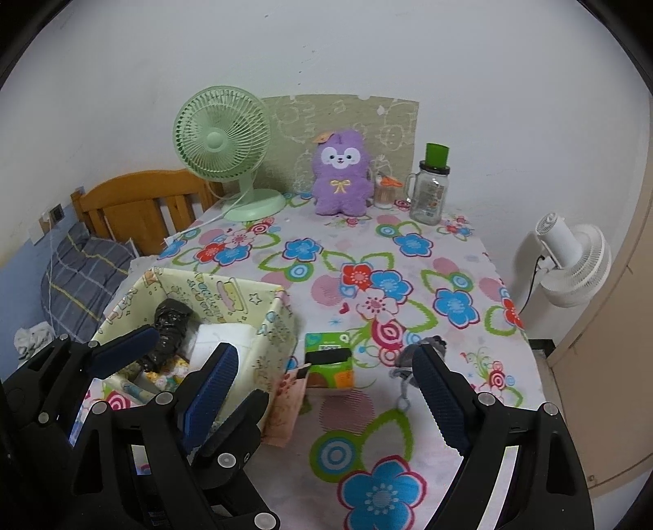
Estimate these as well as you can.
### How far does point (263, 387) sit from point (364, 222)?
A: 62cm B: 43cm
B

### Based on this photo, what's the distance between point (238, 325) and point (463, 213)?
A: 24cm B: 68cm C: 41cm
B

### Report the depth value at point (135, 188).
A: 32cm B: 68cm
B

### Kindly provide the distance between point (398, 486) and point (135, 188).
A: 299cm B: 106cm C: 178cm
B

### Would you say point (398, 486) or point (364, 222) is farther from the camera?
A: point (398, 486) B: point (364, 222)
B

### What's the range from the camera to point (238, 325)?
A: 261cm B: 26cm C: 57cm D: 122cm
B

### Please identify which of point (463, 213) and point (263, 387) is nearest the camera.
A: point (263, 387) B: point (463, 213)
A

